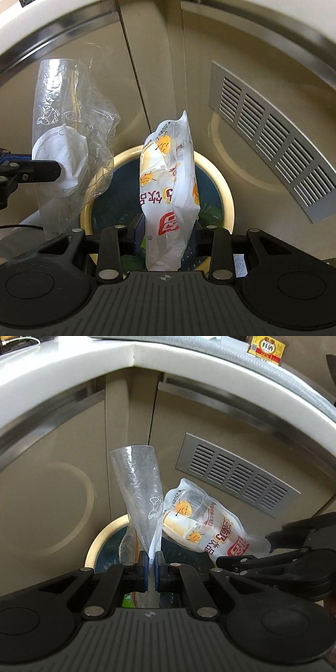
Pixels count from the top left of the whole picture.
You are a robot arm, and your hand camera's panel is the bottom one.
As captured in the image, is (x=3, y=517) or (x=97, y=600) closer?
(x=97, y=600)

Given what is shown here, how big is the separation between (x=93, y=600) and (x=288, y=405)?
279 millimetres

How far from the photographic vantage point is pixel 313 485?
26.7 centimetres

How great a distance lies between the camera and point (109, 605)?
0.198ft

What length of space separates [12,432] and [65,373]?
75 millimetres

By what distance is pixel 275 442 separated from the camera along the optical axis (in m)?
0.254

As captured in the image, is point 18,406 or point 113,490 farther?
point 113,490

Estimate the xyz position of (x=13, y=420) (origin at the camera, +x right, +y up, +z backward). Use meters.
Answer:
(-0.123, 0.070, -0.106)

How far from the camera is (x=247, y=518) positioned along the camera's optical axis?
39.5 centimetres

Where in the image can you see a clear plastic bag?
[136, 489]

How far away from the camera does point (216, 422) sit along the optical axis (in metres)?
0.276

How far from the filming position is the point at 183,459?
353 mm

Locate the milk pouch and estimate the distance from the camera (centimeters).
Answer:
(204, 524), 25.6 centimeters

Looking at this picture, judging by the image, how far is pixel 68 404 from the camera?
0.171 metres

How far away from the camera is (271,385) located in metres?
0.184

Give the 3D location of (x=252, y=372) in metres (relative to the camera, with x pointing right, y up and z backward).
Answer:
(0.121, 0.181, -0.201)

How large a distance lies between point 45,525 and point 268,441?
13.79 inches

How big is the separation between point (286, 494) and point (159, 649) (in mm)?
350

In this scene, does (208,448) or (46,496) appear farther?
(208,448)
